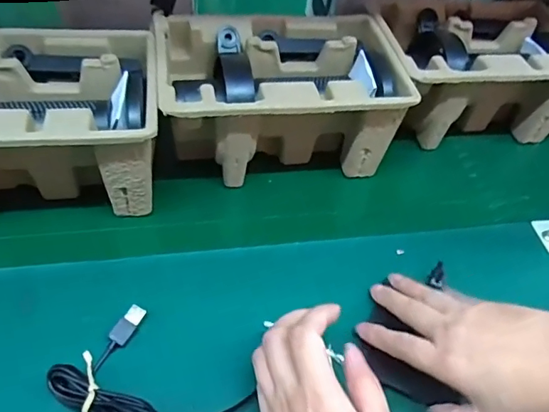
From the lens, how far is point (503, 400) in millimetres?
296

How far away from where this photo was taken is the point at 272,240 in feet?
1.764

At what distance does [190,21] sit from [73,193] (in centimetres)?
19.5

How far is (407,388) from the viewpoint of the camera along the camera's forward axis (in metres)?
0.360

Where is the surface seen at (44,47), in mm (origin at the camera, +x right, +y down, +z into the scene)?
(-205, -141, 441)

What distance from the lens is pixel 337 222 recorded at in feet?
1.766

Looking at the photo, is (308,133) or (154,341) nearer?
(154,341)

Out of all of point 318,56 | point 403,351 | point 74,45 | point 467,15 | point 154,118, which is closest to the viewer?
point 403,351

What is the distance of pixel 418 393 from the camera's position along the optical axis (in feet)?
1.179

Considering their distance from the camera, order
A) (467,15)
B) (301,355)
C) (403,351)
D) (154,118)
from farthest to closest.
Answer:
(467,15)
(154,118)
(403,351)
(301,355)

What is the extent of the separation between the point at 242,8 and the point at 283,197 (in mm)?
421

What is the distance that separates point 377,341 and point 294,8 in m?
0.619

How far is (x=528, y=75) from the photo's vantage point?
1.610 feet

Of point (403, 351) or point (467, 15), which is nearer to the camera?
point (403, 351)

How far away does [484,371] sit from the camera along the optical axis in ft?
0.978

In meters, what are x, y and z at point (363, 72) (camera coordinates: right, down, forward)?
(0.083, -0.126, 0.464)

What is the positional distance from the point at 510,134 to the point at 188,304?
17.19 inches

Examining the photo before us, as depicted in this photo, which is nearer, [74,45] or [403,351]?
[403,351]

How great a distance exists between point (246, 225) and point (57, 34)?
0.831ft

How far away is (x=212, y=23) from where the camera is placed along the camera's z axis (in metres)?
0.478

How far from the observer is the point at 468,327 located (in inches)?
12.52

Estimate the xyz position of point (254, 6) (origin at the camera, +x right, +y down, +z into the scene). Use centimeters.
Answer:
(-3.3, -32.2, 79.5)

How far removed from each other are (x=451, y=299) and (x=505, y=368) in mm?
67
